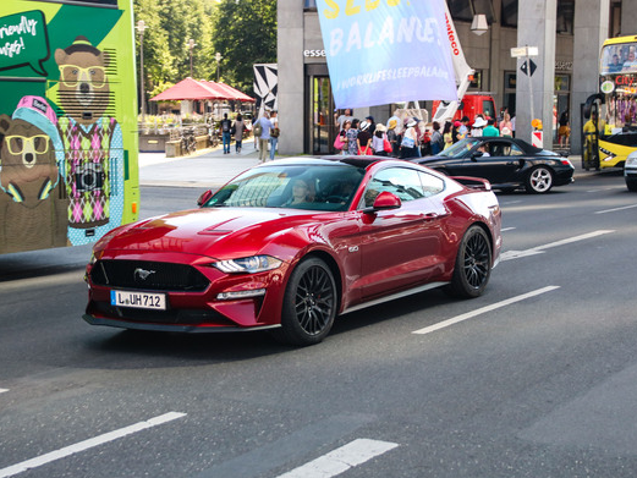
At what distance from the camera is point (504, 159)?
2434 centimetres

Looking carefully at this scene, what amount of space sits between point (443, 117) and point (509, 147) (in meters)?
6.06

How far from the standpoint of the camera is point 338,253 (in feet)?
25.9

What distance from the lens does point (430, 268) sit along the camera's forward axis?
9.27m

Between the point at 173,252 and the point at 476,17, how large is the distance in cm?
3476

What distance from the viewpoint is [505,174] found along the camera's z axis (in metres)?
24.4

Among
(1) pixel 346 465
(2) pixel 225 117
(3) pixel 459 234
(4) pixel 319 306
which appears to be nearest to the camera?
(1) pixel 346 465

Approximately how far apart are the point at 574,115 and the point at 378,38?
821 inches

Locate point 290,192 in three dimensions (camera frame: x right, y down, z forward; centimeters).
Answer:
(-25, -41, 859)

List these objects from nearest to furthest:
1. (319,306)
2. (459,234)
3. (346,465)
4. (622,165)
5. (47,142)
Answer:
(346,465) → (319,306) → (459,234) → (47,142) → (622,165)

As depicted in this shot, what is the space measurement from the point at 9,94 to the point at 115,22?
178 cm

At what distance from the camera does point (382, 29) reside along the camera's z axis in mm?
21965

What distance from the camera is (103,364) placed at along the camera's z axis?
715 centimetres

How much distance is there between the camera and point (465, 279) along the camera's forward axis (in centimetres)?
976

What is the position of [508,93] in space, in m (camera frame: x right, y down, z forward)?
(9.28, -7.12, 47.86)

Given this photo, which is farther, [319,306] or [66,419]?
[319,306]

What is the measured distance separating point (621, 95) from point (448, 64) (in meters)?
12.1

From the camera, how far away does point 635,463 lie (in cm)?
493

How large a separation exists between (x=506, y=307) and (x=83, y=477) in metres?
5.66

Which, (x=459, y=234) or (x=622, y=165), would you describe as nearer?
(x=459, y=234)

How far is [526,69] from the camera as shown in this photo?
1213 inches

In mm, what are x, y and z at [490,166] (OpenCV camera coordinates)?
(4264, -1784, 24167)

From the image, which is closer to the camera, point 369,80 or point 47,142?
point 47,142
